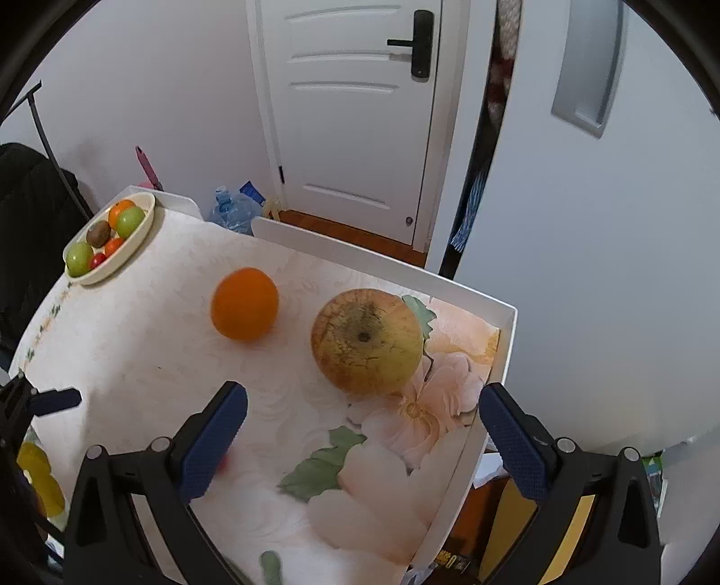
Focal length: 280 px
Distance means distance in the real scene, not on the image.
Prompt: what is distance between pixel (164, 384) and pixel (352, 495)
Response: Approx. 7.1 inches.

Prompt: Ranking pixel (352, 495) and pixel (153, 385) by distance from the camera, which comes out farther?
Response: Pixel (153, 385).

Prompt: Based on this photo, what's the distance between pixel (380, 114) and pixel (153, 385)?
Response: Approx. 42.6 inches.

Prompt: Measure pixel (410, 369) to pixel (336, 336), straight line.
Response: Approx. 1.9 inches.

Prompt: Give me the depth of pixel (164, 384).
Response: Approx. 7.6 inches.

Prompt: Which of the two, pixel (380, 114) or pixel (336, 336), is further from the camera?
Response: Pixel (380, 114).

